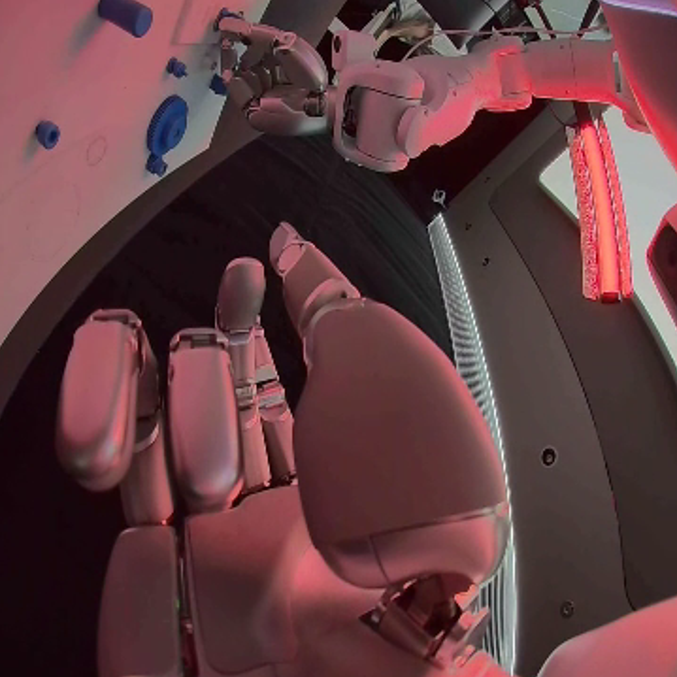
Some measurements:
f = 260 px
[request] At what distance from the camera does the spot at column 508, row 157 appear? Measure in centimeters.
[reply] approx. 213 centimeters
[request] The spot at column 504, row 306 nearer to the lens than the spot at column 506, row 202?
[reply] yes
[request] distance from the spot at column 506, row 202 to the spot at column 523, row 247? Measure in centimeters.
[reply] approx. 56 centimeters
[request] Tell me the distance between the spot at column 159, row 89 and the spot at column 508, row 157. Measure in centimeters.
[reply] approx. 312 centimeters
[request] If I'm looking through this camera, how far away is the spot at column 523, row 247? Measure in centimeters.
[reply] approx. 163 centimeters
